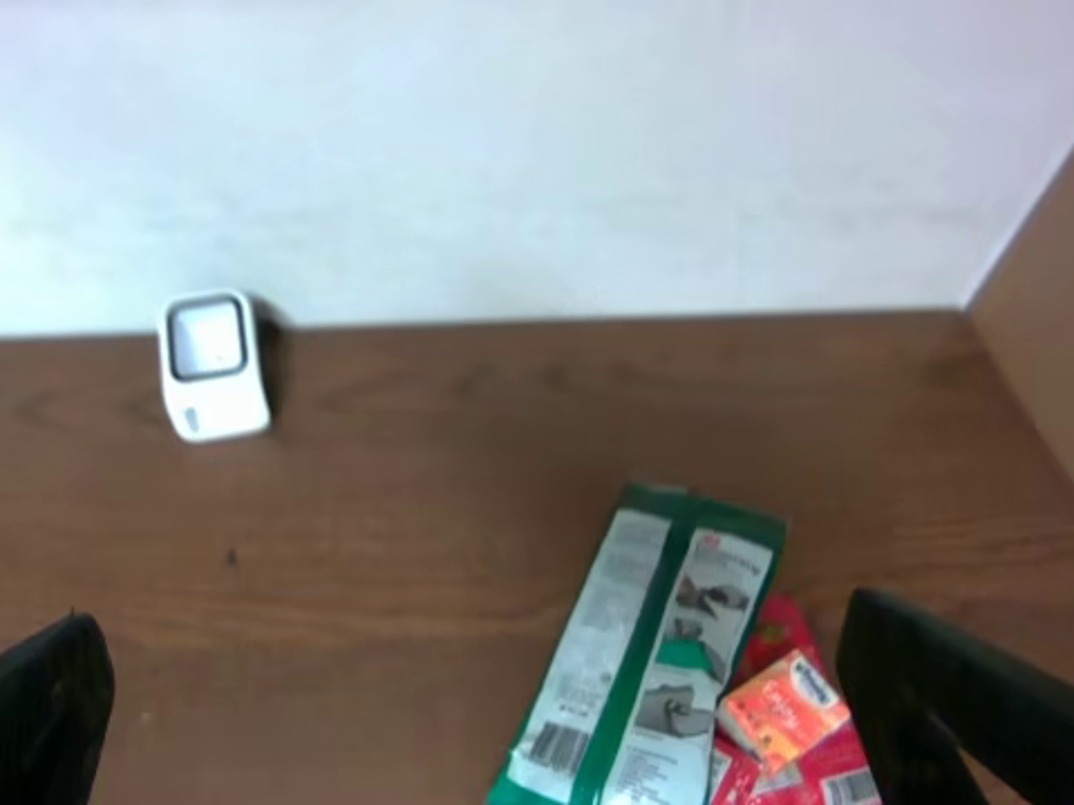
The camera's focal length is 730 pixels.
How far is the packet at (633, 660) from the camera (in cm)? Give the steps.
True size: about 11.9 cm
Edges: (562, 639), (722, 688)
Apparent size = sqrt((722 - 562)^2 + (688 - 639)^2) = 167 px
Distance from the camera = focal length * true size / apparent size = 730 * 11.9 / 167 = 52.0 cm
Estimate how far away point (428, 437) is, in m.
0.70
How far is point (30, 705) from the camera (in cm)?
7.3
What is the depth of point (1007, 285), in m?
0.73
